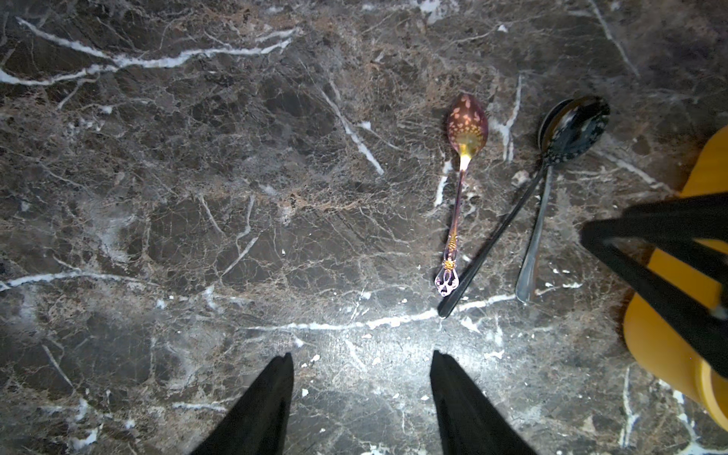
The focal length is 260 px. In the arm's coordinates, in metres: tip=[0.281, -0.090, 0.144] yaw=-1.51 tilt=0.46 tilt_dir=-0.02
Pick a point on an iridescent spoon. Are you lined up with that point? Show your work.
Iridescent spoon: at (459, 192)
Where the gripper would land: (352, 280)
Error right in the image ≈ 0.092 m
Error up in the image ≈ 0.072 m
Image right, in the arm's axes = (cos(yaw), sin(yaw)) = (cos(-1.51), sin(-1.51)) = (0.061, -0.998)
Image up, in the arm's axes = (-sin(yaw), cos(yaw)) = (0.998, 0.061)
Move = error right * image right + error up * image up = 0.092 * (0.061, -0.998) + 0.072 * (0.998, 0.061) = (0.077, -0.087) m
Goal = tip + move = (0.281, -0.090) + (0.077, -0.087) = (0.358, -0.177) m
Length of the move = sqrt(0.077^2 + (-0.087)^2) = 0.116 m
Lined up (within 0.02 m)? 0.116 >= 0.02, so no
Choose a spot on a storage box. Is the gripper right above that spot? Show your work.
Storage box: at (654, 346)
Where the gripper would land: (352, 280)
Error right in the image ≈ 0.242 m
Error up in the image ≈ -0.047 m
Image right, in the arm's axes = (cos(yaw), sin(yaw)) = (cos(-1.51), sin(-1.51)) = (0.061, -0.998)
Image up, in the arm's axes = (-sin(yaw), cos(yaw)) = (0.998, 0.061)
Move = error right * image right + error up * image up = 0.242 * (0.061, -0.998) + (-0.047) * (0.998, 0.061) = (-0.032, -0.244) m
Goal = tip + move = (0.281, -0.090) + (-0.032, -0.244) = (0.249, -0.334) m
Length of the move = sqrt((-0.032)^2 + (-0.244)^2) = 0.246 m
Lined up (within 0.02 m)? 0.246 >= 0.02, so no
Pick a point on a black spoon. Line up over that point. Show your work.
Black spoon: at (504, 225)
Where the gripper would land: (352, 280)
Error right in the image ≈ 0.133 m
Error up in the image ≈ 0.046 m
Image right, in the arm's axes = (cos(yaw), sin(yaw)) = (cos(-1.51), sin(-1.51)) = (0.061, -0.998)
Image up, in the arm's axes = (-sin(yaw), cos(yaw)) = (0.998, 0.061)
Move = error right * image right + error up * image up = 0.133 * (0.061, -0.998) + 0.046 * (0.998, 0.061) = (0.054, -0.130) m
Goal = tip + move = (0.281, -0.090) + (0.054, -0.130) = (0.335, -0.220) m
Length of the move = sqrt(0.054^2 + (-0.130)^2) = 0.141 m
Already lined up (within 0.02 m)? 0.141 >= 0.02, so no
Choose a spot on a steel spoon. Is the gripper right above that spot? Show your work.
Steel spoon: at (537, 232)
Where the gripper would land: (352, 280)
Error right in the image ≈ 0.164 m
Error up in the image ≈ 0.039 m
Image right, in the arm's axes = (cos(yaw), sin(yaw)) = (cos(-1.51), sin(-1.51)) = (0.061, -0.998)
Image up, in the arm's axes = (-sin(yaw), cos(yaw)) = (0.998, 0.061)
Move = error right * image right + error up * image up = 0.164 * (0.061, -0.998) + 0.039 * (0.998, 0.061) = (0.049, -0.161) m
Goal = tip + move = (0.281, -0.090) + (0.049, -0.161) = (0.330, -0.251) m
Length of the move = sqrt(0.049^2 + (-0.161)^2) = 0.168 m
Lined up (within 0.02 m)? 0.168 >= 0.02, so no
